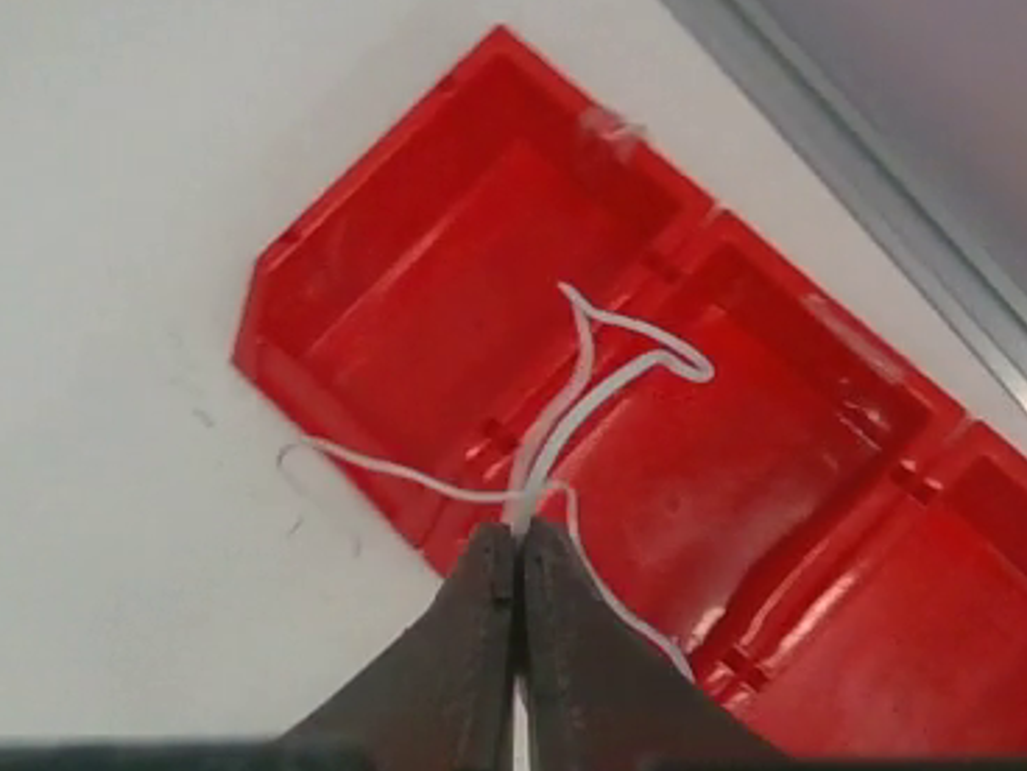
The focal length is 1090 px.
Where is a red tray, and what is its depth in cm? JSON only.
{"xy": [403, 317], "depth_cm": 49.7}
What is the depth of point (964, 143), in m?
0.488
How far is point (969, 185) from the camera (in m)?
0.504
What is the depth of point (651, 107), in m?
0.511
